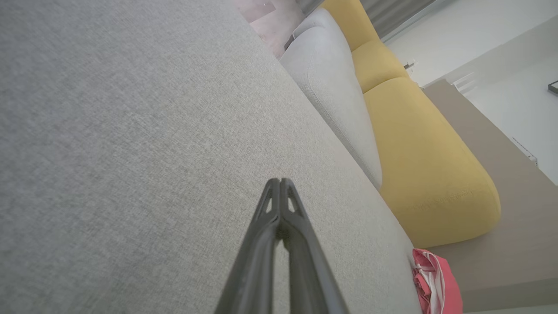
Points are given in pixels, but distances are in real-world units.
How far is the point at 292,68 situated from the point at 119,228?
28.92 inches

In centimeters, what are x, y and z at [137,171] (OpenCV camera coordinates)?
(-8.6, 0.3, 12.7)

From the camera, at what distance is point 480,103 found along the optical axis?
1.558 m

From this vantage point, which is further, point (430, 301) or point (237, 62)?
point (430, 301)

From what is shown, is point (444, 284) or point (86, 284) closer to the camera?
point (86, 284)

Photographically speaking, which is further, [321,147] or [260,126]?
[321,147]

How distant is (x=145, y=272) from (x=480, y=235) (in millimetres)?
1146

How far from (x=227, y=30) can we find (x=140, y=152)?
22.4 cm

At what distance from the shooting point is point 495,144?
1.028 metres

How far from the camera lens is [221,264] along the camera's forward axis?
0.146m

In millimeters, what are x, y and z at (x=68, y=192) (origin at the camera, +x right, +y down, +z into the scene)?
(-105, 13, 101)

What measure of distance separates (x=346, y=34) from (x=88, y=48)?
293.7 cm

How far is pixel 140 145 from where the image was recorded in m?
0.133

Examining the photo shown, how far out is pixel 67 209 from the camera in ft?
0.326

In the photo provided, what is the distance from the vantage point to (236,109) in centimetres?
21.4

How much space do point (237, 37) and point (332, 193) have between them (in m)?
0.254

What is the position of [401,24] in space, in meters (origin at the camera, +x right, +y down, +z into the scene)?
(1.796, -2.076, 3.014)

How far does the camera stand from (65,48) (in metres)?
0.120

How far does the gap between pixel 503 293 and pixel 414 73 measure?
1874 millimetres

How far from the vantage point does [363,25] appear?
7.884 ft

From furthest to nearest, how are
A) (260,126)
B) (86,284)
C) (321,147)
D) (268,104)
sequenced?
(321,147) > (268,104) > (260,126) > (86,284)

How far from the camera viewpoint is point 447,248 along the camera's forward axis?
0.870m

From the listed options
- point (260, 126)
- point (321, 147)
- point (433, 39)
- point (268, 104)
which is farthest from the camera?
point (433, 39)
